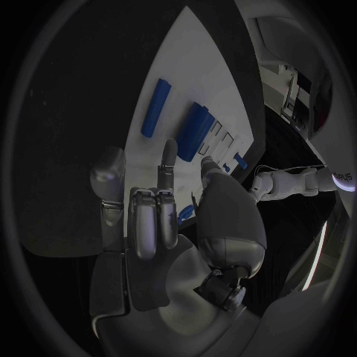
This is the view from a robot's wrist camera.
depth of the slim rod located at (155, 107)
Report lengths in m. 0.089 meters
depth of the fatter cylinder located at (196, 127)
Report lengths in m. 0.113 meters
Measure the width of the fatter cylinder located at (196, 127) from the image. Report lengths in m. 0.031 meters
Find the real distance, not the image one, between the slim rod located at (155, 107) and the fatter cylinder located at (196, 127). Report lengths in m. 0.051 meters
